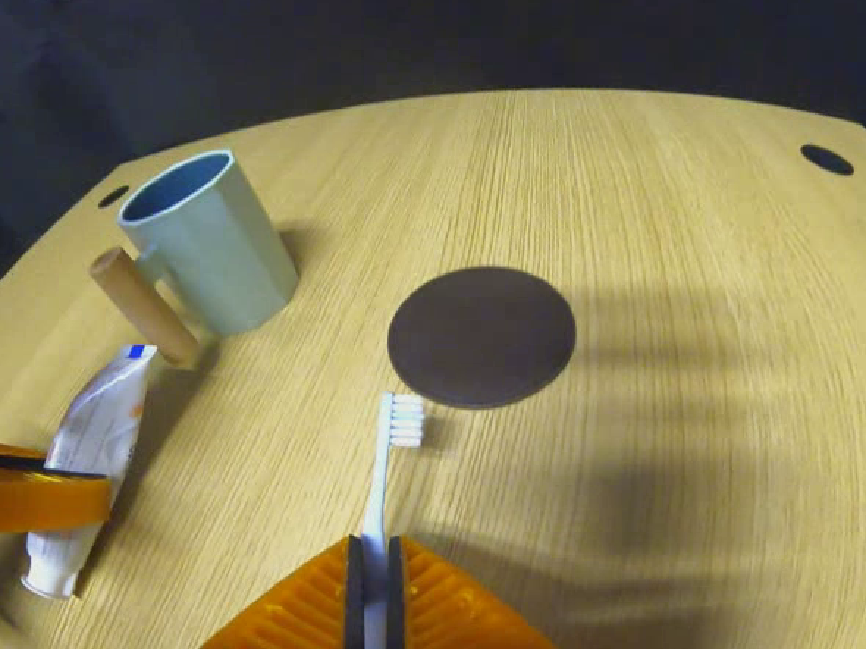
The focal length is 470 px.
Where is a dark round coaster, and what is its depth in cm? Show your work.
Pixel: (485, 322)
Edges: (388, 337), (574, 337)
Size in pixels = 574 − 388 = 186 px
True size ≈ 9.0 cm
Distance = focal length × true size / size in pixels = 470 × 9.0 / 186 = 22.7 cm
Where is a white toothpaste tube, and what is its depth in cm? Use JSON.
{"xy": [93, 444], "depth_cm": 18.3}
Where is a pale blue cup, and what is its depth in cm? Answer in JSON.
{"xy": [197, 223], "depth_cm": 21.2}
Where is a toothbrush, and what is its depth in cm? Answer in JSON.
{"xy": [399, 410], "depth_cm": 17.8}
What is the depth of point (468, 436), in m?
0.189
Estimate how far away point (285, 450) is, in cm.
20.9
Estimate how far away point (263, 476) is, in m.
0.202
